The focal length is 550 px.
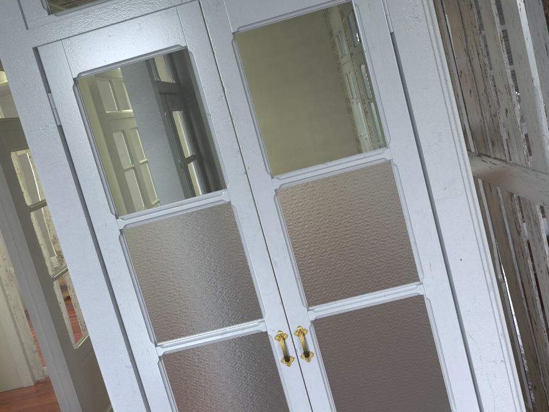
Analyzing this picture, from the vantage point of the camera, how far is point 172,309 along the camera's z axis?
5.84ft

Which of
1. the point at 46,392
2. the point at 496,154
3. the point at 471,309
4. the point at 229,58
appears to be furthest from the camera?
the point at 46,392

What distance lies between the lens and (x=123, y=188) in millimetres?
1708

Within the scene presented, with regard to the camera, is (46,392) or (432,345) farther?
(46,392)

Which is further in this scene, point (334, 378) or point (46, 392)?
point (46, 392)

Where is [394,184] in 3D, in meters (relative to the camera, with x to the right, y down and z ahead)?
(0.36, -0.07, 1.68)

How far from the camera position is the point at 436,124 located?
1.61 meters

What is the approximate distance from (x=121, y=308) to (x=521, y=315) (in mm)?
1691

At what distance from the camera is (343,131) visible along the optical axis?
5.41 feet

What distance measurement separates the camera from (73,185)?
1685 mm

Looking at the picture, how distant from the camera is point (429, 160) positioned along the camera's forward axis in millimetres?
1630

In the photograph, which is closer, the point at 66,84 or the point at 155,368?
the point at 66,84

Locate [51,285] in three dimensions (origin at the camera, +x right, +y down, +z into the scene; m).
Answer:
(-1.30, 0.47, 3.23)

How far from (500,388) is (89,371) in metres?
2.57

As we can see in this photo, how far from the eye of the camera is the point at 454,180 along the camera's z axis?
1640 millimetres

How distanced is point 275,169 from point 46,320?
202 cm

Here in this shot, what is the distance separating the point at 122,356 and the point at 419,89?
124 centimetres

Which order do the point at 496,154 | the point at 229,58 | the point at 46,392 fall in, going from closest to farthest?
the point at 229,58 < the point at 496,154 < the point at 46,392

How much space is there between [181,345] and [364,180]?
782 mm

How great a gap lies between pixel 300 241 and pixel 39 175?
84 cm

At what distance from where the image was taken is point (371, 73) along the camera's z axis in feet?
5.28

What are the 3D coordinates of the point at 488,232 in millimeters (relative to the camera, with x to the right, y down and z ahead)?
(987, 121, 2581)

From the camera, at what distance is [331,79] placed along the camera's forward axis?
1.62 metres
